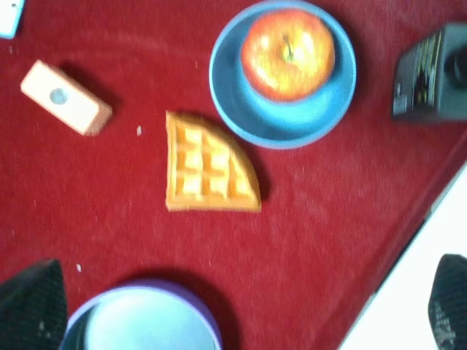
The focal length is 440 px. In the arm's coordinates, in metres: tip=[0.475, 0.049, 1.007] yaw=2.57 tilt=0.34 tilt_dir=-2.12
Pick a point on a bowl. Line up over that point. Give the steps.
Bowl: pixel (270, 124)
Going straight down, the gripper lands at: (242, 194)
Offset right in the image ~ 0.025 m
Offset up in the image ~ 0.060 m
Image right, in the arm's axes = (cos(yaw), sin(yaw)) = (cos(2.57), sin(2.57)) = (-0.841, 0.541)
Image up, in the arm's axes = (-sin(yaw), cos(yaw)) = (-0.541, -0.841)
Move = offset right * image right + offset up * image up = 0.025 * (-0.841, 0.541) + 0.060 * (-0.541, -0.841) = (-0.053, -0.037) m
Target = tip + move = (0.475, 0.049) + (-0.053, -0.037) = (0.422, 0.012) m
Distance to move = sqrt((-0.053)**2 + (-0.037)**2) = 0.065 m
Lined up already (within 0.02 m)? 0.065 >= 0.02, so no
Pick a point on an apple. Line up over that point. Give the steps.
Apple: pixel (287, 57)
Going straight down, the gripper lands at: (242, 194)
Offset right in the image ~ 0.034 m
Offset up in the image ~ 0.106 m
Image right, in the arm's axes = (cos(yaw), sin(yaw)) = (cos(2.57), sin(2.57)) = (-0.841, 0.541)
Image up, in the arm's axes = (-sin(yaw), cos(yaw)) = (-0.541, -0.841)
Move = offset right * image right + offset up * image up = 0.034 * (-0.841, 0.541) + 0.106 * (-0.541, -0.841) = (-0.086, -0.071) m
Target = tip + move = (0.475, 0.049) + (-0.086, -0.071) = (0.389, -0.022) m
Distance to move = sqrt((-0.086)**2 + (-0.071)**2) = 0.112 m
Lined up already (within 0.02 m)? 0.112 >= 0.02, so no
